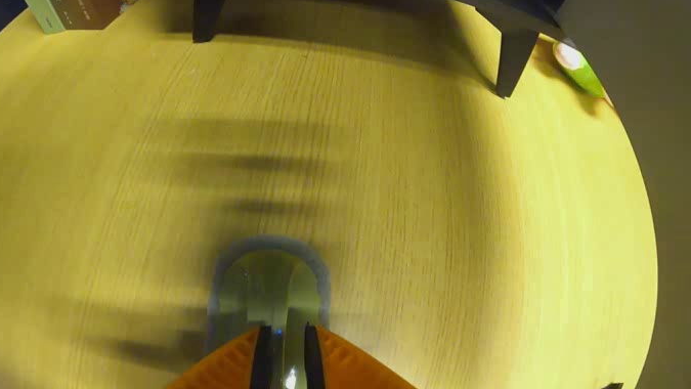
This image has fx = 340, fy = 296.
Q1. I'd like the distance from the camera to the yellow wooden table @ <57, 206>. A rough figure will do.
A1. Roughly 16 cm from the viewpoint.

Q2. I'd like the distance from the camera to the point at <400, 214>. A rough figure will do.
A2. Roughly 21 cm from the viewpoint.

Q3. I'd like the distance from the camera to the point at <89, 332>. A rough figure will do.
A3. Roughly 15 cm from the viewpoint.

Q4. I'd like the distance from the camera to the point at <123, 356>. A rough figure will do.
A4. Roughly 15 cm from the viewpoint.

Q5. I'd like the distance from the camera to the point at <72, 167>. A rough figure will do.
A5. Roughly 17 cm from the viewpoint.

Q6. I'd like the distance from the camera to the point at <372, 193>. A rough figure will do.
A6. Roughly 21 cm from the viewpoint.

